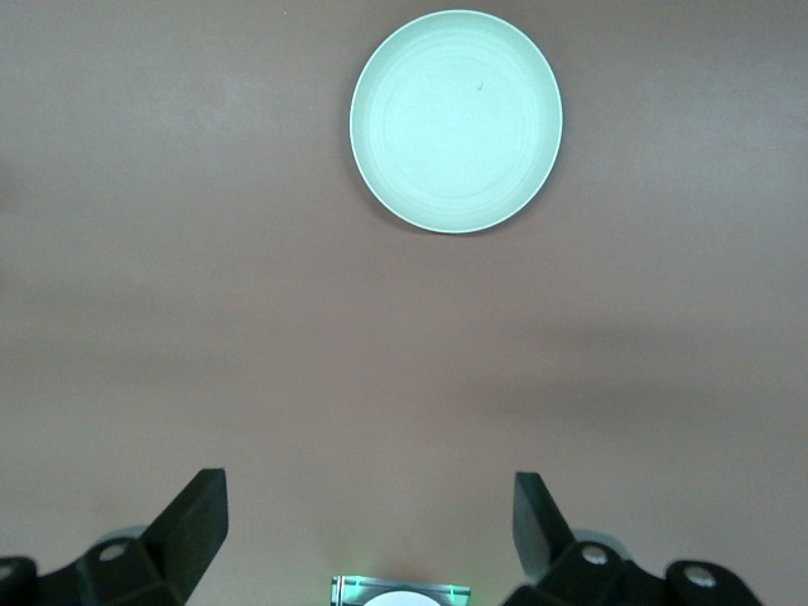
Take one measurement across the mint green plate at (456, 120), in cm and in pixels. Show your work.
Physical size: about 22.8 cm
Edges: (350, 122), (562, 122)
Size in the image = 562 - 350 = 212 px
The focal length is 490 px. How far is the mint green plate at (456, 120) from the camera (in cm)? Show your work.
Depth = focal length * physical size / size in the image = 490 * 22.8 / 212 = 52.7 cm
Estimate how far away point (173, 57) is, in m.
0.530
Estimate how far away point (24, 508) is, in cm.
65.3
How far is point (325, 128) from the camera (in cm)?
54.3
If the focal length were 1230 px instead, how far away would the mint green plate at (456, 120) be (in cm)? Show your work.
Depth = focal length * physical size / size in the image = 1230 * 22.8 / 212 = 132.3 cm
